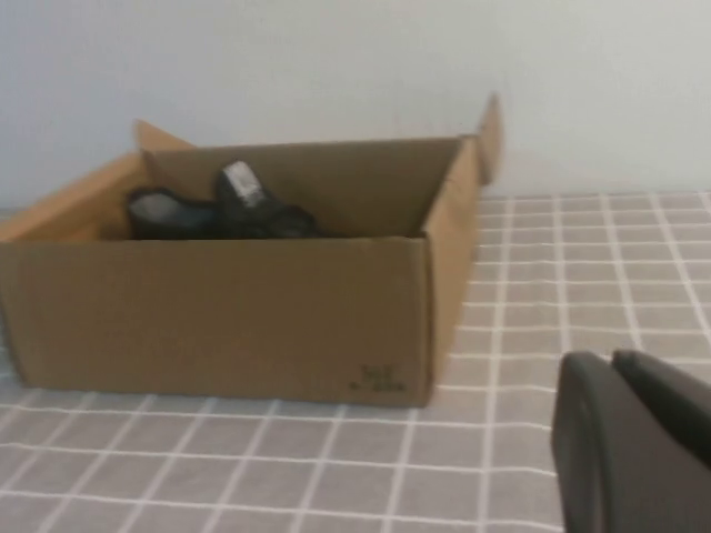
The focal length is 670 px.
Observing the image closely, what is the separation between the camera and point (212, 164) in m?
0.628

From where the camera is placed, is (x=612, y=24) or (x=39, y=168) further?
(x=39, y=168)

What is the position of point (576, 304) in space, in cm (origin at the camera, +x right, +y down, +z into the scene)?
(18.1, 2.4, 52.9)

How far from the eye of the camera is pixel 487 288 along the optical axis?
570 mm

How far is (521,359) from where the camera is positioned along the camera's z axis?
1.546 feet

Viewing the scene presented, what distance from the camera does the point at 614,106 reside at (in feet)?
2.263

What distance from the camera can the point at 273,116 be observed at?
0.772 meters

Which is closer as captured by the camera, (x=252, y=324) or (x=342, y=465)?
(x=342, y=465)

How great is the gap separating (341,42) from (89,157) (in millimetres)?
361

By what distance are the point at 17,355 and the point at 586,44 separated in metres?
0.585

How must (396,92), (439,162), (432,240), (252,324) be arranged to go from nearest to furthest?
(432,240), (252,324), (439,162), (396,92)

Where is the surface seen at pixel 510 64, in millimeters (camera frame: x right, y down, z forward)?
(169, -216, 693)

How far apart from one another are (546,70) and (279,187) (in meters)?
0.303

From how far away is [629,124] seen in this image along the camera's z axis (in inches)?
27.38

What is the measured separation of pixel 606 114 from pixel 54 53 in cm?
62.2

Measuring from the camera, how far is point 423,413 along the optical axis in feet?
1.404

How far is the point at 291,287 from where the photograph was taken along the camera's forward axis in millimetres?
411

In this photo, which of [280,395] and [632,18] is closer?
[280,395]

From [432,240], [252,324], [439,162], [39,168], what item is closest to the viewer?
[432,240]

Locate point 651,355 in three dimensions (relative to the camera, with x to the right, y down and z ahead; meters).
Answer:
(0.208, 0.056, 0.459)

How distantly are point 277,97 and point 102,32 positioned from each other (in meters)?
0.210

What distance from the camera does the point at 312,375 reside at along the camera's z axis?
1.443ft

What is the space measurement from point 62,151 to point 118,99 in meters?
0.116
